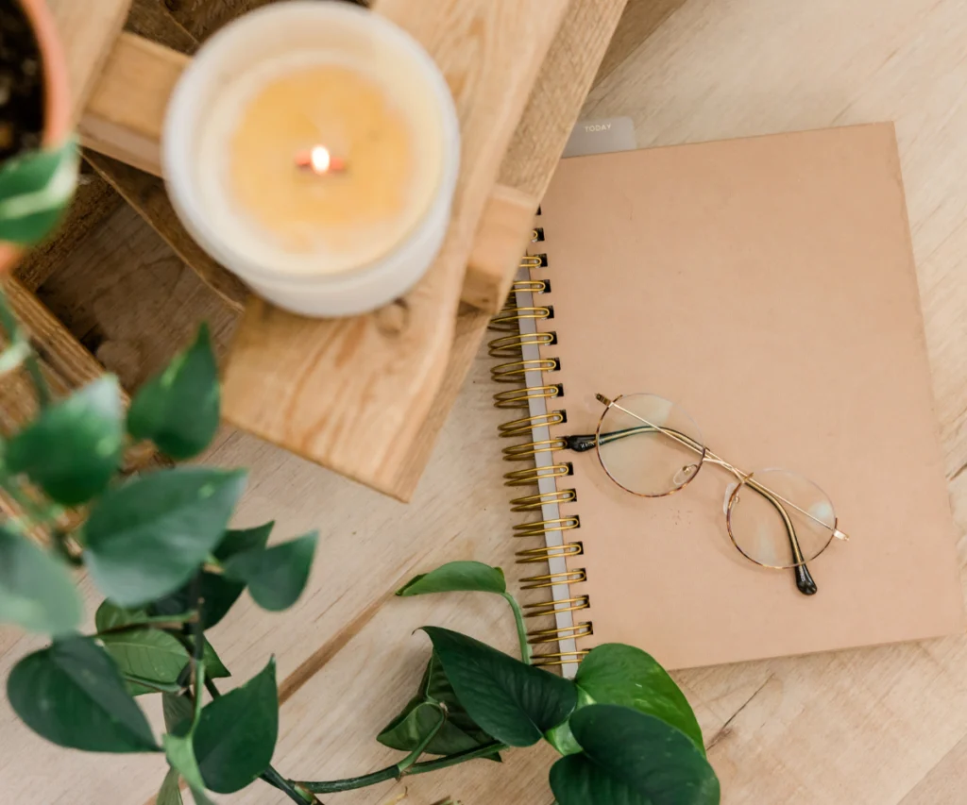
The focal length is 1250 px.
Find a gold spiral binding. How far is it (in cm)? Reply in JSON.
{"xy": [534, 449], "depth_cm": 63.4}
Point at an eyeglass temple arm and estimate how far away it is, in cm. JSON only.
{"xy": [694, 445], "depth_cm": 63.4}
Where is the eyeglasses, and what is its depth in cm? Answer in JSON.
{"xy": [749, 502], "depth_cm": 64.0}
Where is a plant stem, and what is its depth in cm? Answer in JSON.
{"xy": [397, 772], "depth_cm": 57.6}
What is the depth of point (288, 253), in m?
0.421
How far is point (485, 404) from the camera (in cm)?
64.7
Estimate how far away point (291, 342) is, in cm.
43.8
